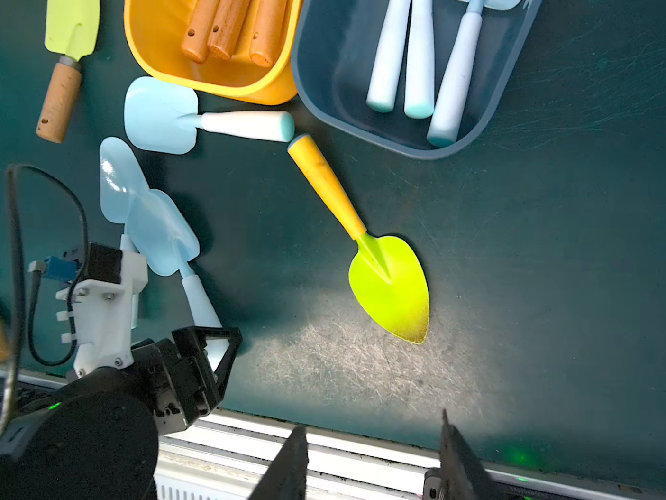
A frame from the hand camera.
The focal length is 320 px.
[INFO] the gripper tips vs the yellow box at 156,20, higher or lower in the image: lower
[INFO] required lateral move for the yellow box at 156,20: left
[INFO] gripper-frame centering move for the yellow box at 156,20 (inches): 8.0 to the left; 5.8 up
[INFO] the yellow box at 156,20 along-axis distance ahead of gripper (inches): 11.7
